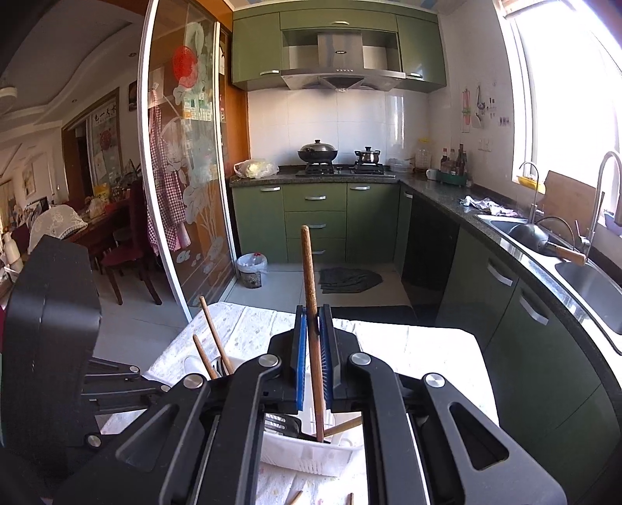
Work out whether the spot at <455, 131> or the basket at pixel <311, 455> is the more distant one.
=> The spot at <455, 131>.
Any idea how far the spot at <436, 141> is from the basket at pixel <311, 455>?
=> Approx. 2.32 m.
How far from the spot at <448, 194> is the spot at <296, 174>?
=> Approx. 1.14 m.
